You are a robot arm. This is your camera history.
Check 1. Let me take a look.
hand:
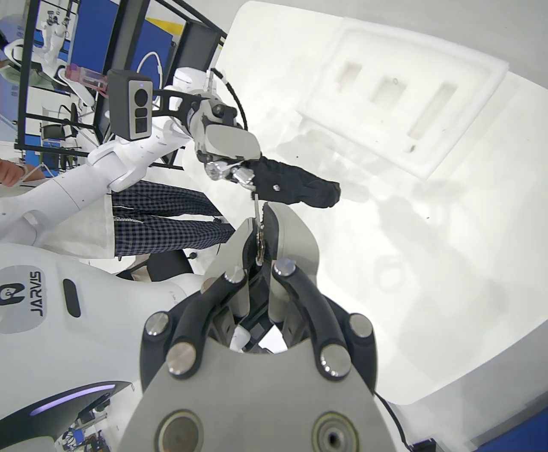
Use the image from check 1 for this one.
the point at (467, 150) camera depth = 323 mm.
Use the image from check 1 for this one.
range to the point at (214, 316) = 69 mm.
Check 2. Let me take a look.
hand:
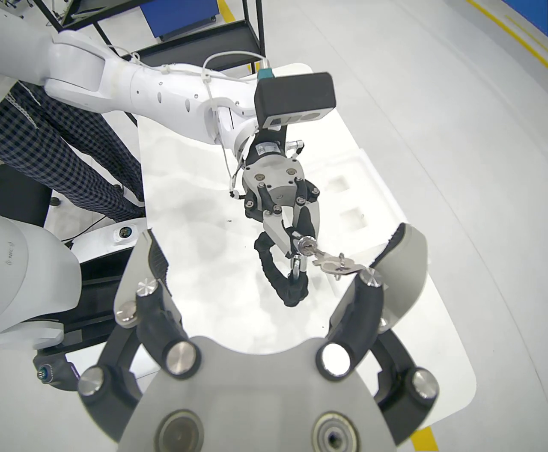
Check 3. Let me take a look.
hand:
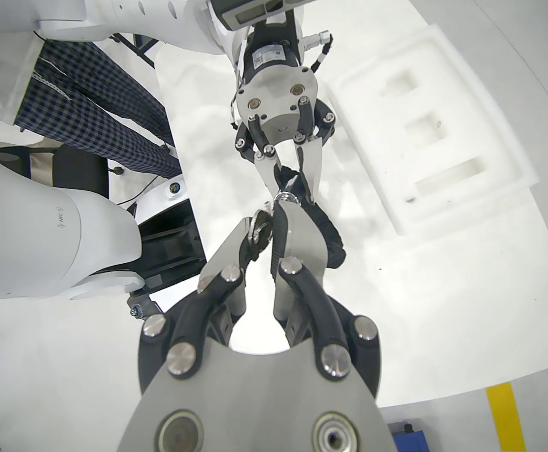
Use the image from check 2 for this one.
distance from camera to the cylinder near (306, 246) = 192 mm.
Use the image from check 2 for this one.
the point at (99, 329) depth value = 663 mm.
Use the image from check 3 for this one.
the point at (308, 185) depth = 159 mm.
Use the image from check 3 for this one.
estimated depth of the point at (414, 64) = 322 mm.
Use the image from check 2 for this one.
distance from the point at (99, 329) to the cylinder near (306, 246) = 854 mm.
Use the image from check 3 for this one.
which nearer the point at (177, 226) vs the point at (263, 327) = The point at (263, 327).
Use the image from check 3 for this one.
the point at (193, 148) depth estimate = 512 mm.
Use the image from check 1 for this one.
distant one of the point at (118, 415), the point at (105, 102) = The point at (118, 415).
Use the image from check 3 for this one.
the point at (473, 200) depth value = 287 mm.
